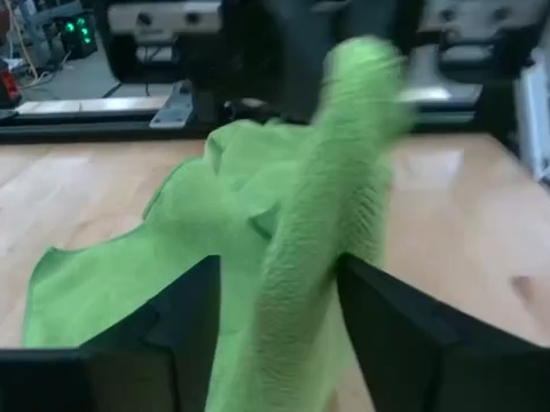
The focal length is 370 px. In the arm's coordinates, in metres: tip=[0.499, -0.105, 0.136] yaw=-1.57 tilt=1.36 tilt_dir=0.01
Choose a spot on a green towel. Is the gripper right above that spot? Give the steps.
Green towel: pixel (256, 218)
Where the gripper would land: (281, 273)
Error right in the picture ≈ -0.007 m
Error up in the picture ≈ 0.186 m
Picture right, in the arm's axes = (cos(yaw), sin(yaw)) = (cos(-1.57), sin(-1.57)) = (0.001, -1.000)
Picture up, in the arm's axes = (-sin(yaw), cos(yaw)) = (1.000, 0.001)
Move = error right * picture right + error up * picture up = -0.007 * (0.001, -1.000) + 0.186 * (1.000, 0.001) = (0.186, 0.007) m
Goal = tip + move = (0.499, -0.105) + (0.186, 0.007) = (0.685, -0.098) m
Length of the move = sqrt(0.186^2 + 0.007^2) = 0.186 m
Lined up (within 0.02 m)? 0.186 >= 0.02, so no
